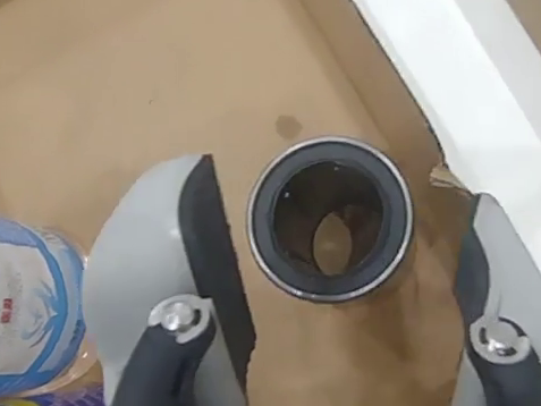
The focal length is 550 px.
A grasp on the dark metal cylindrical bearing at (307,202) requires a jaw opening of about 5.0 cm.
